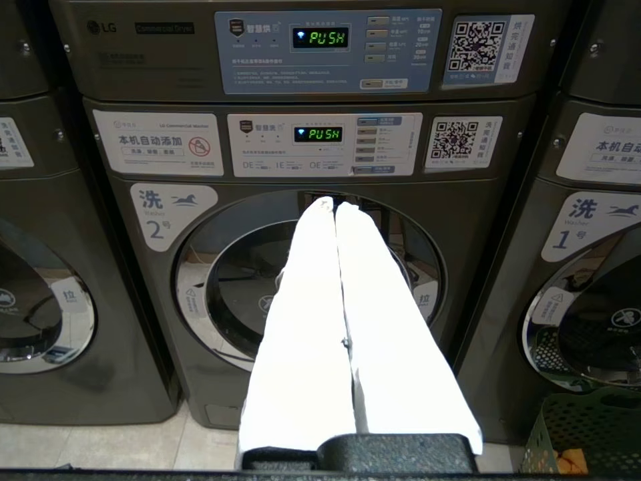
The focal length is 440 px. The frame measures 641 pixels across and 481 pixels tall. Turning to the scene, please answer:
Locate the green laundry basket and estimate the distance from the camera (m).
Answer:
(614, 434), 1.111 m

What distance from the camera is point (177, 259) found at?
32.33 inches

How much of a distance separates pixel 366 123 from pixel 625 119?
0.355m

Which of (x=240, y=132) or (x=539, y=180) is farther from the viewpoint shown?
(x=539, y=180)

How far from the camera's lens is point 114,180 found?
0.706 metres

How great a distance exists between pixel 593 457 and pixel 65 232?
1367 millimetres

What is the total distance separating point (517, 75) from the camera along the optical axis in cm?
61.2

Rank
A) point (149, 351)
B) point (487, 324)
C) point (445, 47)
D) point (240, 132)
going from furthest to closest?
1. point (149, 351)
2. point (487, 324)
3. point (240, 132)
4. point (445, 47)

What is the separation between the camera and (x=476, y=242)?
32.33 inches

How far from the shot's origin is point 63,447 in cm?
120.7

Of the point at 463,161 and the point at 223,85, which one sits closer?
the point at 223,85

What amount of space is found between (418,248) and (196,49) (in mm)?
497

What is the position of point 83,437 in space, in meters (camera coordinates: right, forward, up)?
(-0.689, 1.230, -0.571)

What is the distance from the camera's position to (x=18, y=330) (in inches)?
37.79

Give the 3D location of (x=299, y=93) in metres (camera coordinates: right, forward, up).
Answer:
(-0.029, 0.605, 0.200)

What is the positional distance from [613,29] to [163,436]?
1.347 m

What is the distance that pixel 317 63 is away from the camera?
22.81 inches

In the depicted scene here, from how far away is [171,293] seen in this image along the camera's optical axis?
884 millimetres
